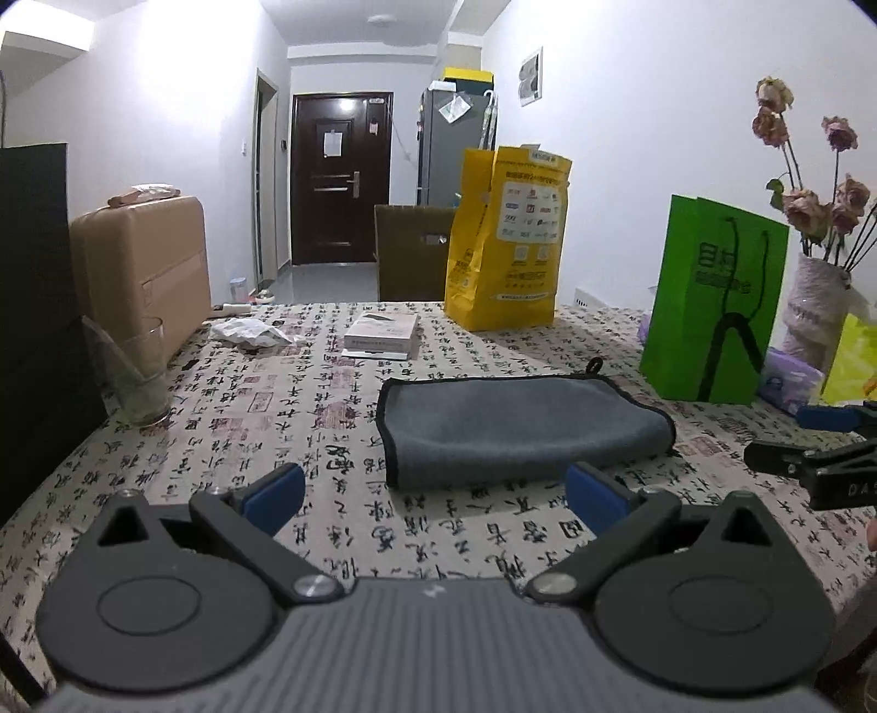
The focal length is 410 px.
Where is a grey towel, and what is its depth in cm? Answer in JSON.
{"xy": [445, 431], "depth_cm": 37.0}
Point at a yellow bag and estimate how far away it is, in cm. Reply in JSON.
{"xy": [507, 233], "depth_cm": 60.4}
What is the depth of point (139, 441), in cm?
34.2
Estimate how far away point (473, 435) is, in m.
0.366
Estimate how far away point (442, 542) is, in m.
0.278
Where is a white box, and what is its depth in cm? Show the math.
Pixel: (379, 335)
Edges: (345, 332), (414, 336)
Size in the image = √((414 - 345)² + (336 - 332)²) = 69 px
Actual size ≈ 10.0 cm
Distance = focal length · actual size / size in the image = 410 · 10.0 / 69 = 59.4 cm
